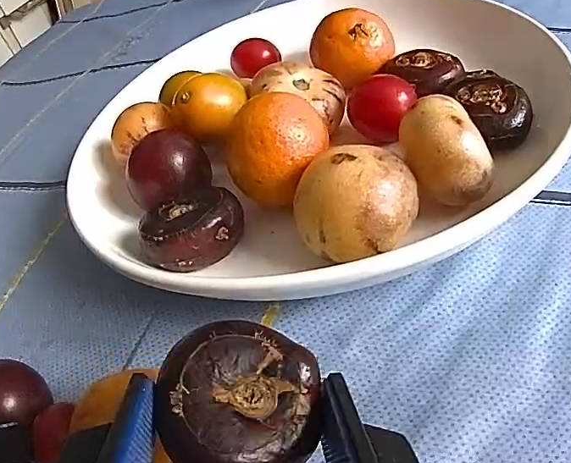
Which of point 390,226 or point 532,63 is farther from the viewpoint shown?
point 532,63

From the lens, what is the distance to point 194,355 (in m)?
0.115

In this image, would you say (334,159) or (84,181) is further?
(84,181)

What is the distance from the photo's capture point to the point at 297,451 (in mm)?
108

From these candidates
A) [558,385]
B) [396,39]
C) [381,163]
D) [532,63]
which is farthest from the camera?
[396,39]

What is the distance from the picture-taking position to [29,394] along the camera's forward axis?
173mm

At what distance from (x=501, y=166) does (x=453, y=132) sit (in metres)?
0.044

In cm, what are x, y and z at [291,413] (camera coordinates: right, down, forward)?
(0.2, 4.0, 11.0)

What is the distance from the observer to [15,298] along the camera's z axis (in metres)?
0.252

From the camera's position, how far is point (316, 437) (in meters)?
0.111

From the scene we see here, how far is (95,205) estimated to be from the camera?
0.236 m

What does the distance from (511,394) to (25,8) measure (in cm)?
172.6

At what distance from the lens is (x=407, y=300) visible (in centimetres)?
18.6

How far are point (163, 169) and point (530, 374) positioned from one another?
0.554ft

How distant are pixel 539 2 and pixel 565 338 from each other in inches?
11.17

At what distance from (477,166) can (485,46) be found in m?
0.130

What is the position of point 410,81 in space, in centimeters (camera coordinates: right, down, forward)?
(6.0, -7.2, 23.8)

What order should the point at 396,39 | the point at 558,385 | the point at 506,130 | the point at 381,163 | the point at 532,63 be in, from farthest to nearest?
the point at 396,39, the point at 532,63, the point at 506,130, the point at 381,163, the point at 558,385

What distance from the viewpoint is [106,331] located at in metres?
0.215

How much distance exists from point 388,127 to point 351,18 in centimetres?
7.4

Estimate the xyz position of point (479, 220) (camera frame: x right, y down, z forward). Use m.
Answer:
(0.059, -0.004, 0.151)

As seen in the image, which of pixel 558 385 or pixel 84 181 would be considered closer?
pixel 558 385

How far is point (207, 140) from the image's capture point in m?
0.241
